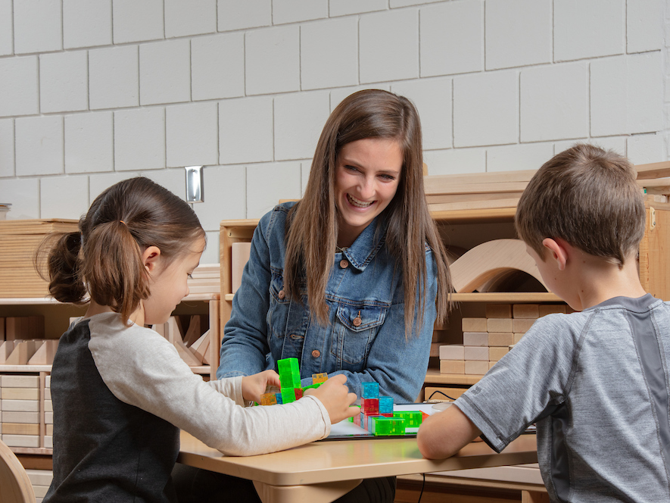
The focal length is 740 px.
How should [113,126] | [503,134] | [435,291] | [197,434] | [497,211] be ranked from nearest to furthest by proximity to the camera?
[197,434] → [435,291] → [497,211] → [503,134] → [113,126]

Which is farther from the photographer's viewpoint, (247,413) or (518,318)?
(518,318)

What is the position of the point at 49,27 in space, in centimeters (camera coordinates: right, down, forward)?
(-138, -108, 357)

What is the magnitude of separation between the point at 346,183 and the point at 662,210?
1015 mm

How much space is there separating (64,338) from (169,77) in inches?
90.7

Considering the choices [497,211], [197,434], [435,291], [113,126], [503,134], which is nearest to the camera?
[197,434]

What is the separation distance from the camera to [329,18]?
312 cm

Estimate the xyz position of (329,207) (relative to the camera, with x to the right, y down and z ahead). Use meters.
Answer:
(-0.01, -0.10, 1.75)

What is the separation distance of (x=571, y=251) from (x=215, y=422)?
2.11 ft

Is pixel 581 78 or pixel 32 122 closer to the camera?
pixel 581 78

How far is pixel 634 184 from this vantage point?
47.7 inches

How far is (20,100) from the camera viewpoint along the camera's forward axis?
360cm

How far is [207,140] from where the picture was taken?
131 inches

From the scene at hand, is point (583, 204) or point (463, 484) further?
point (463, 484)

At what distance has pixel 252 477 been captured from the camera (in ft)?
3.63

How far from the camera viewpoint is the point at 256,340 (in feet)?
6.13

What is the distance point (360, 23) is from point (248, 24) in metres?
0.52

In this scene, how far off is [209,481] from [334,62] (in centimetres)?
206

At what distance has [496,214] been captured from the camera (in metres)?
2.38

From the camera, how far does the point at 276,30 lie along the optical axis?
321cm

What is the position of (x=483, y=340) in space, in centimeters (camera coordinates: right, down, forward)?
(49, 30, 245)

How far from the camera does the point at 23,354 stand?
305 centimetres

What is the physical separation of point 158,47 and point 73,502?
2601 mm
